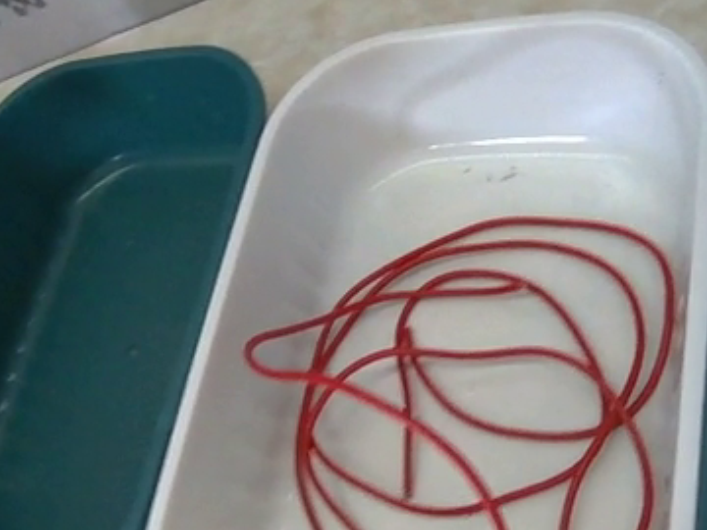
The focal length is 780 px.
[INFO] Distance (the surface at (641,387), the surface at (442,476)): 8 cm.
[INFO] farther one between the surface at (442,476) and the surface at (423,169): The surface at (423,169).
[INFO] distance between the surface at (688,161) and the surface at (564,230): 6 cm.
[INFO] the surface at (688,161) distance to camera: 27 cm.
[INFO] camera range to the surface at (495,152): 34 cm.
